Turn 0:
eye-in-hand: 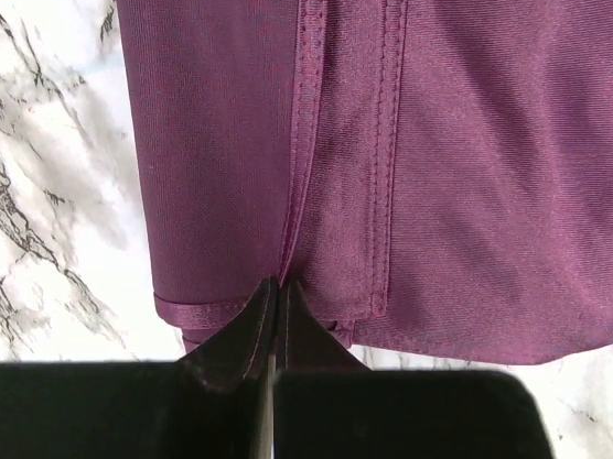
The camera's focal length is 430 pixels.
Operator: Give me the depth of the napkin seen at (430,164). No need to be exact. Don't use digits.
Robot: one hundred thirty-nine millimetres
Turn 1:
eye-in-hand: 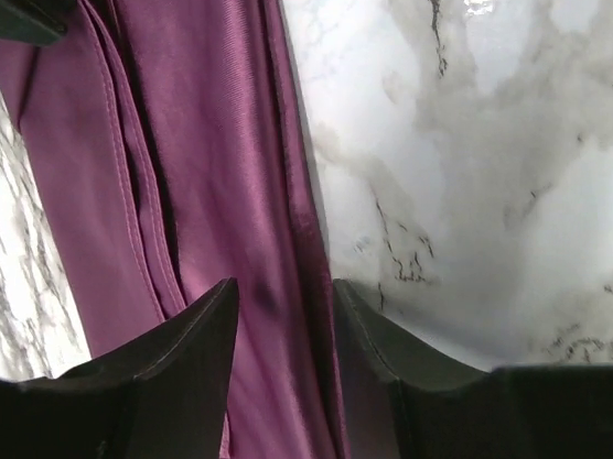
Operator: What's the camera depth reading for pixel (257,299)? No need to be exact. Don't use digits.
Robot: one hundred fifty-seven millimetres
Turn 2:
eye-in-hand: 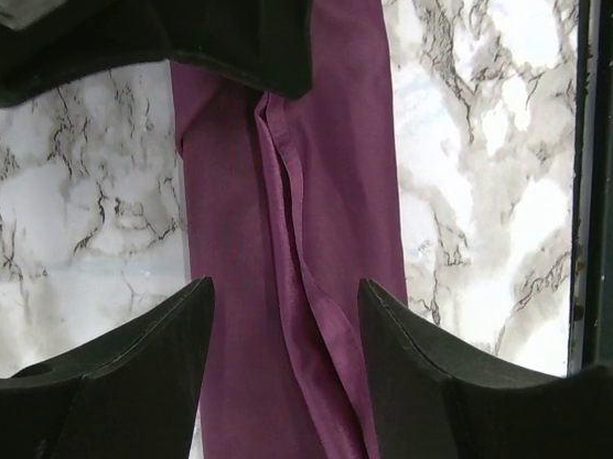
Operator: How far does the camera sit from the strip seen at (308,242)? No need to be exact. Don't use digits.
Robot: one hundred ninety-three millimetres
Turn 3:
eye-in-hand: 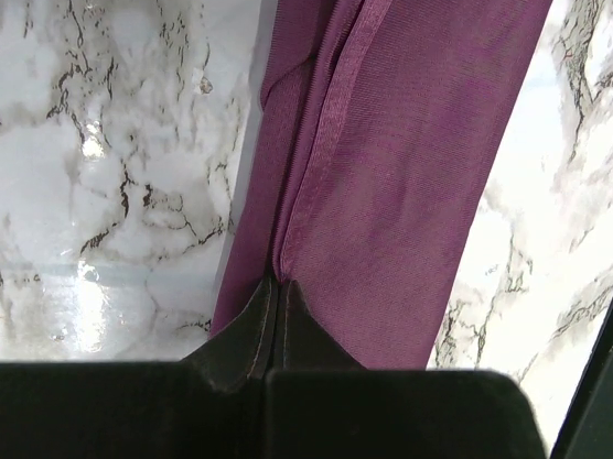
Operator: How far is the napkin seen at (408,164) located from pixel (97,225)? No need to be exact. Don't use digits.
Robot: one hundred four millimetres
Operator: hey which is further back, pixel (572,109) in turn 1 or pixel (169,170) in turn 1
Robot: pixel (169,170) in turn 1
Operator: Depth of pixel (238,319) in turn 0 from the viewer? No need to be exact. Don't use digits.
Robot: one hundred four millimetres
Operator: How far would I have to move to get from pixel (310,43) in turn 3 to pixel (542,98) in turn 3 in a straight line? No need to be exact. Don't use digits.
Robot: one hundred millimetres
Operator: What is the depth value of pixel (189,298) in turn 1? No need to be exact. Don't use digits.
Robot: one hundred eighty-three millimetres
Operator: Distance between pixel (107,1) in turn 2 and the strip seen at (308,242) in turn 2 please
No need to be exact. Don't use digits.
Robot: one hundred twenty-seven millimetres
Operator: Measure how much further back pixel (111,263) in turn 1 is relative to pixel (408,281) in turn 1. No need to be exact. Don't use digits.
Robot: sixty-six millimetres
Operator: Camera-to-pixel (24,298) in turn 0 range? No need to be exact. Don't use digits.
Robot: one hundred seventy-one millimetres
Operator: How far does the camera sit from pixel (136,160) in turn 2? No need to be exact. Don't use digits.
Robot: one hundred eighty-five millimetres
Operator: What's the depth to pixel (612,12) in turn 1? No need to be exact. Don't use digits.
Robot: ninety-four millimetres
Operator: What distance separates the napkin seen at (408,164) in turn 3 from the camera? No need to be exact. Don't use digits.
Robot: one hundred fifty-two millimetres
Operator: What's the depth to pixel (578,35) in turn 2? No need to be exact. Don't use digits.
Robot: two hundred twenty-eight millimetres
